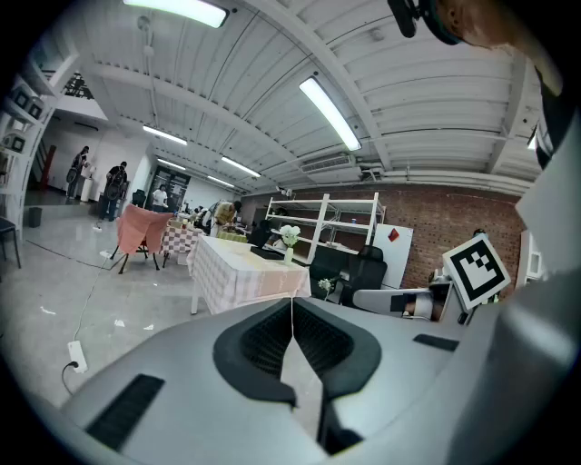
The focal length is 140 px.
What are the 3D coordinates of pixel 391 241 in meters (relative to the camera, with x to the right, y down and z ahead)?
(1.405, 0.132, 1.635)

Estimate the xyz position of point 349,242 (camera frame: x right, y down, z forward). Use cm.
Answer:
(119.9, 23.1, 263.7)

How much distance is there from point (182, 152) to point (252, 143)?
305.6 centimetres

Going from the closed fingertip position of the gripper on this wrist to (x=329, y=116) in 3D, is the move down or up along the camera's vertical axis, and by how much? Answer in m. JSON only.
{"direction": "up", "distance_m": 1.420}

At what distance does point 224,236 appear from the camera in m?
2.579

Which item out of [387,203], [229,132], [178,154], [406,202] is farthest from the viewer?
[178,154]

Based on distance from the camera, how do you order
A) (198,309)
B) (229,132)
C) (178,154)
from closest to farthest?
(198,309) → (229,132) → (178,154)

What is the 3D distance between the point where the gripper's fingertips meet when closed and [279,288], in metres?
0.741

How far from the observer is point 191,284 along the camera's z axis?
1548mm

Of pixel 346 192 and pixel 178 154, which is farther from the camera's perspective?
pixel 178 154

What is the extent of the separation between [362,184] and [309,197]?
152.8 centimetres

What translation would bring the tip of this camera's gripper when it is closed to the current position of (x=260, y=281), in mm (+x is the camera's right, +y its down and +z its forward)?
(-156, 203, 566)

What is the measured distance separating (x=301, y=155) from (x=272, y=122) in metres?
1.086

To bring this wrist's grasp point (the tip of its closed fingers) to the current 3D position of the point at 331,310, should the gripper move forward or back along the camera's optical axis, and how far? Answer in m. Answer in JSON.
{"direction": "back", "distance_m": 0.025}

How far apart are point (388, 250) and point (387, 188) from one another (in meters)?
1.408

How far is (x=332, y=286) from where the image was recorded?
5.772 ft

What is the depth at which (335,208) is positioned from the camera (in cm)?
289.0

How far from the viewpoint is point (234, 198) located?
234.66 inches

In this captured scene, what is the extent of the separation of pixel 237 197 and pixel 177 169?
2861mm

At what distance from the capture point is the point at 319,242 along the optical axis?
97.93 inches

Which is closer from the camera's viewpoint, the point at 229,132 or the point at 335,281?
the point at 335,281

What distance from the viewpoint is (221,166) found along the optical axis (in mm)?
4478

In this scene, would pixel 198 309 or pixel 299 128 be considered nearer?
pixel 198 309

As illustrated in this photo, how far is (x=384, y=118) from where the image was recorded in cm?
135.4

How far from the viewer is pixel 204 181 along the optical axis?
507.7 centimetres

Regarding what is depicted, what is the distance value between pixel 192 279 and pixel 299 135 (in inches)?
120.94

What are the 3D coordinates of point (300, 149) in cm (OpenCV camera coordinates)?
(22.7, -181.6, 275.7)
